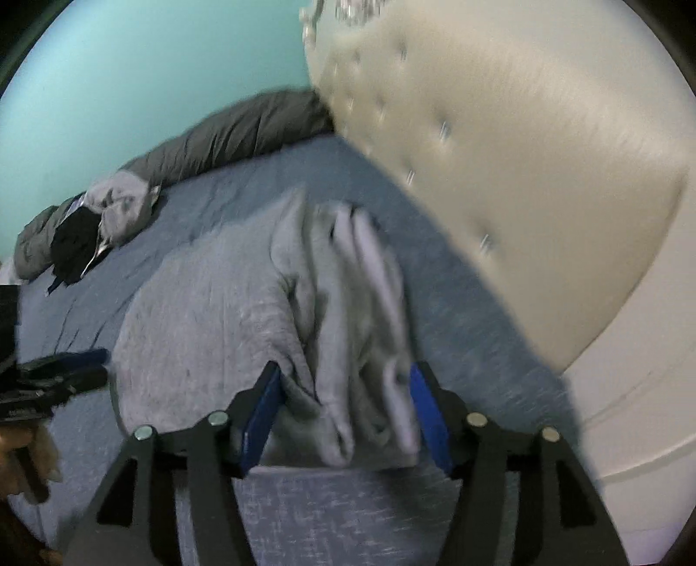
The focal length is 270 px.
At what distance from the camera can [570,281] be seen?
16.3cm

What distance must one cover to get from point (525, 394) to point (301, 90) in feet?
3.318

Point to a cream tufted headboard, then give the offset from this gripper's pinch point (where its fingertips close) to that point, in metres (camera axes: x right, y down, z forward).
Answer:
(521, 173), offset (0.150, -0.146, 0.050)

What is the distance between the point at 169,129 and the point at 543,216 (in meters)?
1.393

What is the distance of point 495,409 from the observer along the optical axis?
7.26 inches

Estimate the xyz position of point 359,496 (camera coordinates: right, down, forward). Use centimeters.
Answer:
(0.9, 14.8, 16.1)

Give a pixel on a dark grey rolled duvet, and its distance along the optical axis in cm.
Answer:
[226,131], 67.1 cm

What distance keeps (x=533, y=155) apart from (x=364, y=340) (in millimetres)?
204

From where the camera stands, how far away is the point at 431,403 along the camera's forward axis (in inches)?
3.50

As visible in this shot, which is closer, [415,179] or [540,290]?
[540,290]

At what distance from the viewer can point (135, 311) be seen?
0.215 metres

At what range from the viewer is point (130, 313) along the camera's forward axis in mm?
212

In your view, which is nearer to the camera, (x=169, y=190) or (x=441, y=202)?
(x=441, y=202)

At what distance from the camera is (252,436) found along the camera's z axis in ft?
0.244

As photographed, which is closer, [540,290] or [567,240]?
[567,240]

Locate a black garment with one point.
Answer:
[73, 248]

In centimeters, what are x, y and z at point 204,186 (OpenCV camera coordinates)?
(-45.1, -35.2, 70.4)

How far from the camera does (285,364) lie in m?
0.153

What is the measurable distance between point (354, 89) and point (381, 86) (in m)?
0.157

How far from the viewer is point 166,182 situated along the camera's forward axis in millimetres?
712
